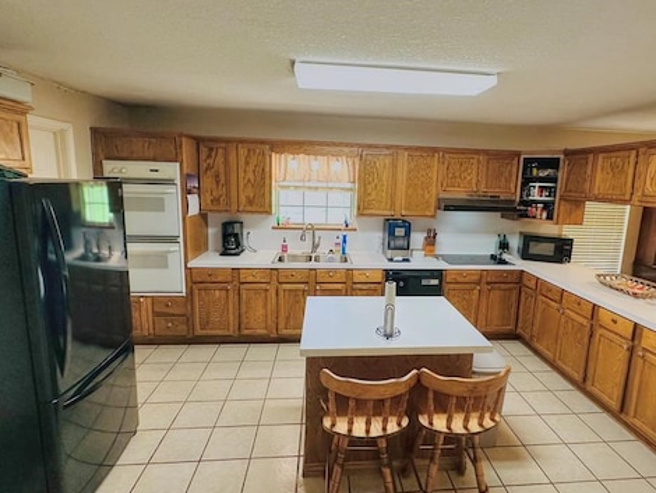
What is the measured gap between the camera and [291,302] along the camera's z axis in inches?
160

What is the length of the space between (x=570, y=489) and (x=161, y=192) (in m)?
4.02

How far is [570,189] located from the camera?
382 centimetres

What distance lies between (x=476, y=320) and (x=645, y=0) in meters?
3.43

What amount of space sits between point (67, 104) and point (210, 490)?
325 centimetres

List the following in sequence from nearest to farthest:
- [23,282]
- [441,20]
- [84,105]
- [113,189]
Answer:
[441,20]
[23,282]
[113,189]
[84,105]

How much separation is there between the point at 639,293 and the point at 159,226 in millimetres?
4428

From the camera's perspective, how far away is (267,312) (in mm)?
4090

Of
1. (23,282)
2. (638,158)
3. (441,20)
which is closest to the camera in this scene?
(441,20)

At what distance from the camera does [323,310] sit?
8.62 ft

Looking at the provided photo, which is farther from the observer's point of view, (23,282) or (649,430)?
(649,430)

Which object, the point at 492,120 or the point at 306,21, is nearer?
the point at 306,21

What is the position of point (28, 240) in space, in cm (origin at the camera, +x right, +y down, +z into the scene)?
(-131, -3, 176)

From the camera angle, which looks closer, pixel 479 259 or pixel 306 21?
pixel 306 21

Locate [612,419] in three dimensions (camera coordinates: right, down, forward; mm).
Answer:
(2249, 1362, 2769)

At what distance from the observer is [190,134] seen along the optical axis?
12.6 ft

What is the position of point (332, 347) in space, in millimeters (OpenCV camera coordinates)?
(39, 545, 2040)

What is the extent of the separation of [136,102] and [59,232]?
8.67 feet

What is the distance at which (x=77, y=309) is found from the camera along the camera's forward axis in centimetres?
203

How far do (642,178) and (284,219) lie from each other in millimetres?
3605

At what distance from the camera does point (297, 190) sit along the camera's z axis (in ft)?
14.6

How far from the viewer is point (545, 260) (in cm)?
420

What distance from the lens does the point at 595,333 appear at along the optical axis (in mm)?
2967
